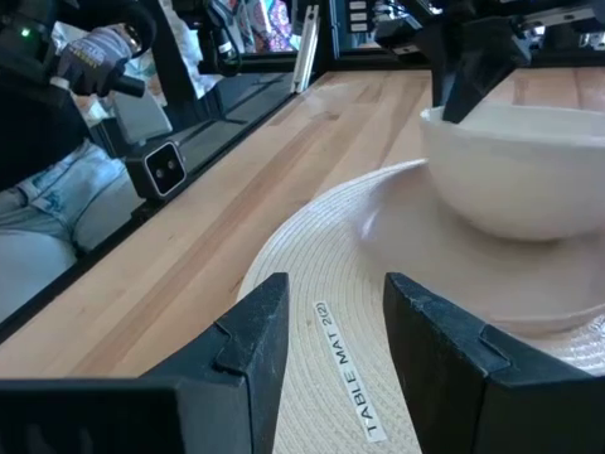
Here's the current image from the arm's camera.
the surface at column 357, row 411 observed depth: 20.5 centimeters
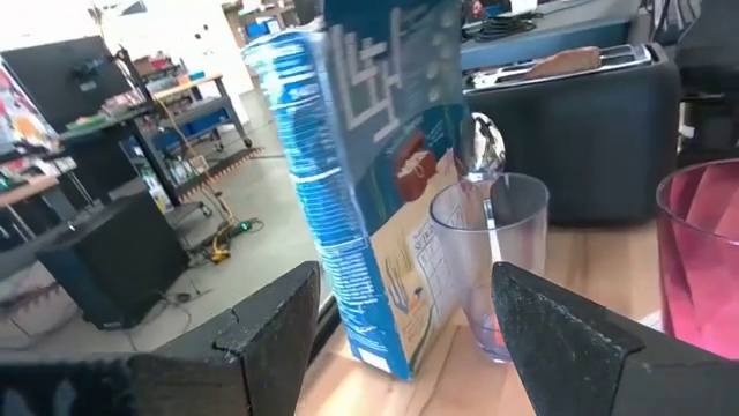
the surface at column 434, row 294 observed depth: 33.8 centimeters
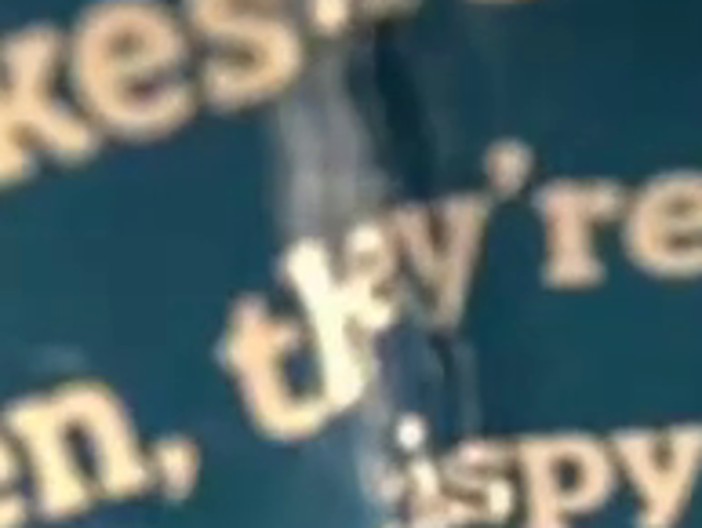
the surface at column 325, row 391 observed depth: 5.0 centimeters
